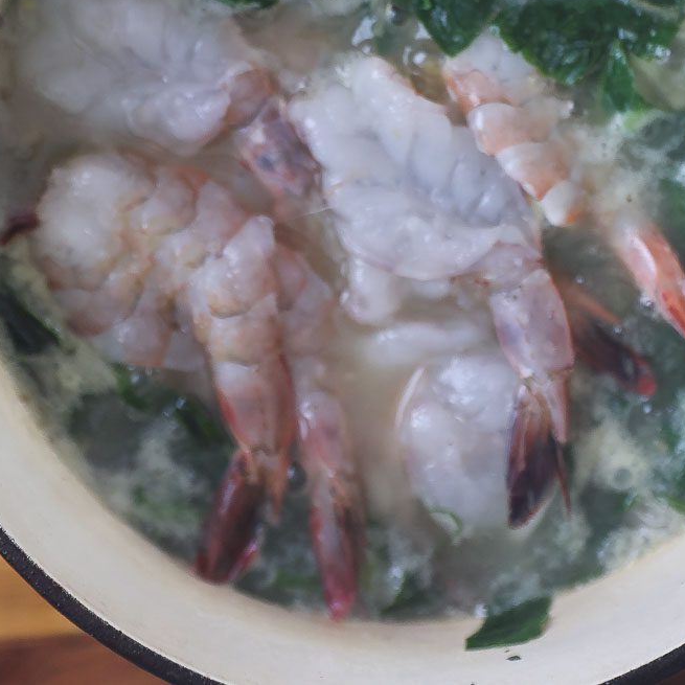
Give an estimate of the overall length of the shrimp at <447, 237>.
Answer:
It measures roughly 120 mm.
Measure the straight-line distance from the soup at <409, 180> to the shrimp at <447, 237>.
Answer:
I'd say 18 mm.
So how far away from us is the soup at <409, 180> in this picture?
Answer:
The soup at <409, 180> sits about 426 mm away.
